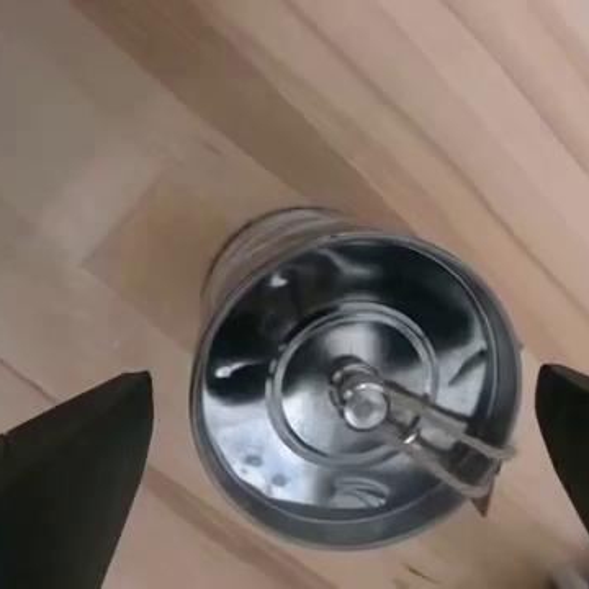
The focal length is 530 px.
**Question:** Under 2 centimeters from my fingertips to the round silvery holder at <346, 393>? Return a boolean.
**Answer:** true

